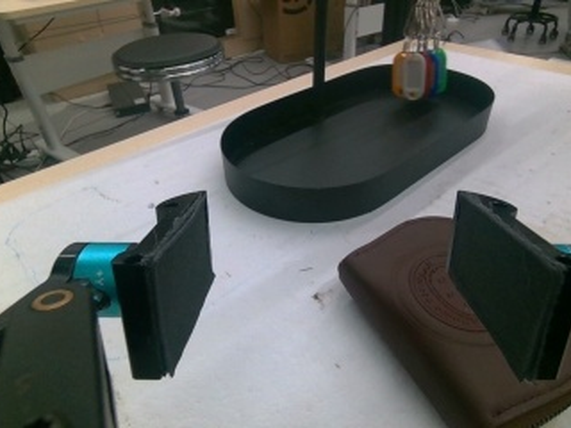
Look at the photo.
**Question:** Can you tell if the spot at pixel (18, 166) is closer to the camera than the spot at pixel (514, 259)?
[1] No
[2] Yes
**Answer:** [1] No

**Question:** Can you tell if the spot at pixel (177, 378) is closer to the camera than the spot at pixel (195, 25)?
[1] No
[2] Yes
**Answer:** [2] Yes

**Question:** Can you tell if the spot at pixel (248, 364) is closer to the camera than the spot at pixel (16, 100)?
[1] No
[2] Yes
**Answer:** [2] Yes

